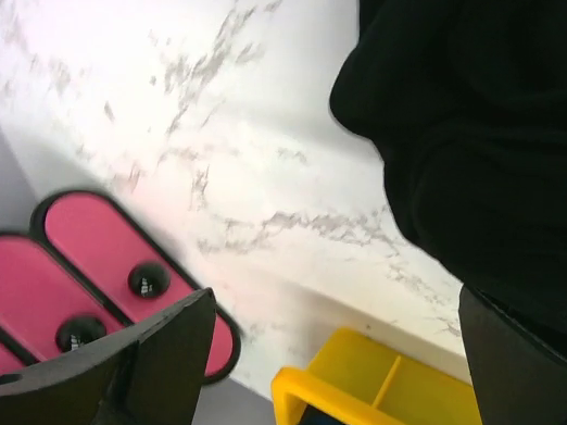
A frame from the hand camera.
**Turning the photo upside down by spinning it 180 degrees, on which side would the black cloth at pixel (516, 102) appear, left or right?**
Left.

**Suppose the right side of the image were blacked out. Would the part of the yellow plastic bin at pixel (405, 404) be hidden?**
Yes.

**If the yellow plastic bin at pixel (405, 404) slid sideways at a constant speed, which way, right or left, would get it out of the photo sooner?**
Right.

